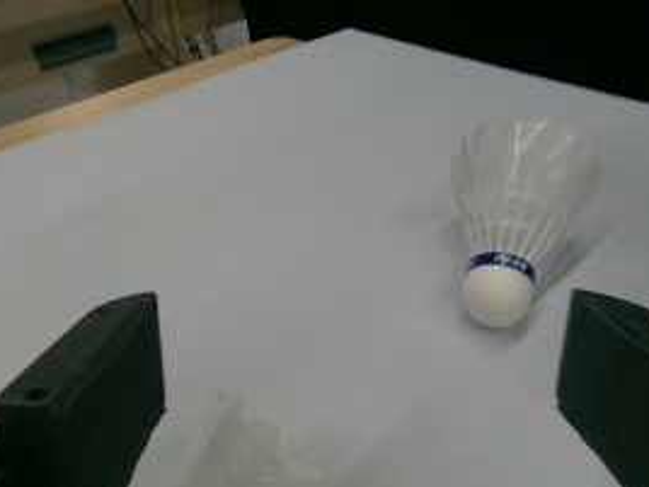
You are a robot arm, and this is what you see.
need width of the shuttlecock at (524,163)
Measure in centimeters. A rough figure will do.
Roughly 5 cm.
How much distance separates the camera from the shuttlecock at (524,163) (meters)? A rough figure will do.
Roughly 0.21 m.
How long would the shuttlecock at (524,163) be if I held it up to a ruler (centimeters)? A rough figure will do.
Roughly 7 cm.
